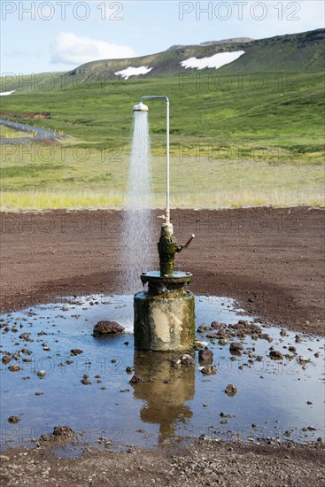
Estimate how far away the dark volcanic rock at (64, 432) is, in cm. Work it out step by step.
Endpoints: (52, 432), (74, 432)
Physical size ≈ 24.2 cm
Apparent size = 74 - 52 = 22 px
Focal length ≈ 800 px
Depth = focal length * physical size / apparent size = 800 * 24.2 / 22 = 880.0 cm
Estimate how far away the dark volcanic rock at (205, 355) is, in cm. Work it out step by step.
Endpoints: (198, 354), (213, 354)
Physical size ≈ 21.2 cm
Apparent size = 213 - 198 = 15 px
Depth = focal length * physical size / apparent size = 800 * 21.2 / 15 = 1130.7 cm
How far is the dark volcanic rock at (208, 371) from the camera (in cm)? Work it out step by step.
Endpoints: (199, 371), (216, 369)
Physical size ≈ 23.2 cm
Apparent size = sqrt((216 - 199)^2 + (371 - 369)^2) = 17 px
Depth = focal length * physical size / apparent size = 800 * 23.2 / 17 = 1091.8 cm
